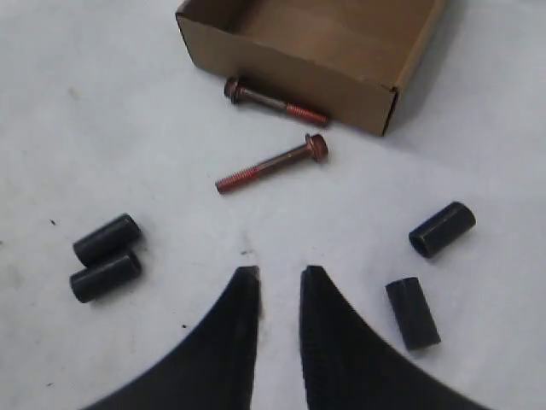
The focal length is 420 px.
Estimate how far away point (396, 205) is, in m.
0.26
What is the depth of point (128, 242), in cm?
24.2
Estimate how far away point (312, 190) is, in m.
0.26
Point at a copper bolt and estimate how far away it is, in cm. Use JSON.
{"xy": [316, 149], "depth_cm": 26.1}
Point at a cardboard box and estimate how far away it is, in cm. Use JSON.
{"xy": [344, 57], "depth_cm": 30.8}
